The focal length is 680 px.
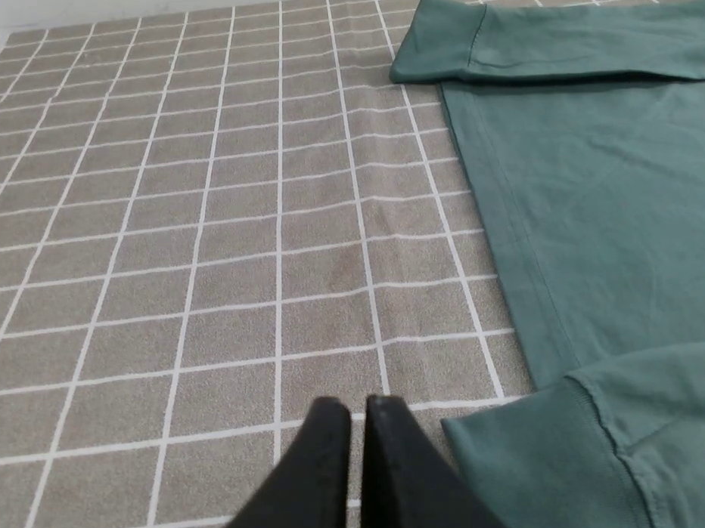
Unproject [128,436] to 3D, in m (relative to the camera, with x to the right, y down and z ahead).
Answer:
(-0.095, 0.073, 0.287)

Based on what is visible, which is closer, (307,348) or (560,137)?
(307,348)

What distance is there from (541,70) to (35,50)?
482 mm

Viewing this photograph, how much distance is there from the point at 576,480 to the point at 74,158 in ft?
1.323

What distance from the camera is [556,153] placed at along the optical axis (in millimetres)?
431

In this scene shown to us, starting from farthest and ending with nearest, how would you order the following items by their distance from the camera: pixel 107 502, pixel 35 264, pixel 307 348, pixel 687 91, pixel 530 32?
1. pixel 530 32
2. pixel 687 91
3. pixel 35 264
4. pixel 307 348
5. pixel 107 502

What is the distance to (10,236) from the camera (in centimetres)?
41.9

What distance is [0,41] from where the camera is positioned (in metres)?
0.704

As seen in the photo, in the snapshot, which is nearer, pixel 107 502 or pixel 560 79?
pixel 107 502

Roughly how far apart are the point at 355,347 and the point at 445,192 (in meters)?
0.137

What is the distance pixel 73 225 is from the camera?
16.58 inches

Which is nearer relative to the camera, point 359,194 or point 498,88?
point 359,194

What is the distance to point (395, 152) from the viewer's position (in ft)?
1.491

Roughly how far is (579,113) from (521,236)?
0.470ft

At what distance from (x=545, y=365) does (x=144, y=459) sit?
0.173 metres

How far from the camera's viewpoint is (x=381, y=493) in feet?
0.298

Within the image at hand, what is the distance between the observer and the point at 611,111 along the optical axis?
1.530 feet

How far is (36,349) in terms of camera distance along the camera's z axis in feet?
1.102

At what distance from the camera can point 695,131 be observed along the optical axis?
43.7cm

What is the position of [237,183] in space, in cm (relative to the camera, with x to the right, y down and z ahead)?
(-7.5, -5.3, 44.4)

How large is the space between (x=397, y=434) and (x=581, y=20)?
58.8 cm

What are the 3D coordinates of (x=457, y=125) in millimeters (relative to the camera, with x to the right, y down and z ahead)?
(72, -96, 476)

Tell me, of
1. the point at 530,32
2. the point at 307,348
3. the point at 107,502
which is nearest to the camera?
the point at 107,502
